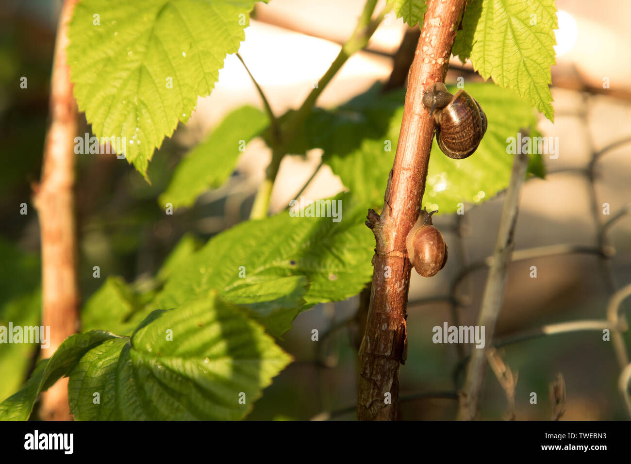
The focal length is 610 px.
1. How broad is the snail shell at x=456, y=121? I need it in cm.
1.8 cm
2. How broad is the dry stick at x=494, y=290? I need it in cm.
1.0 cm
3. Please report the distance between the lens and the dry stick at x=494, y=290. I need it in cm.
30.5 cm
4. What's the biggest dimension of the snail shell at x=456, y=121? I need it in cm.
2.8 cm
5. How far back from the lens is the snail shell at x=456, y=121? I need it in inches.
8.3 in
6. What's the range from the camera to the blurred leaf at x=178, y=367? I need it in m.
0.228 m
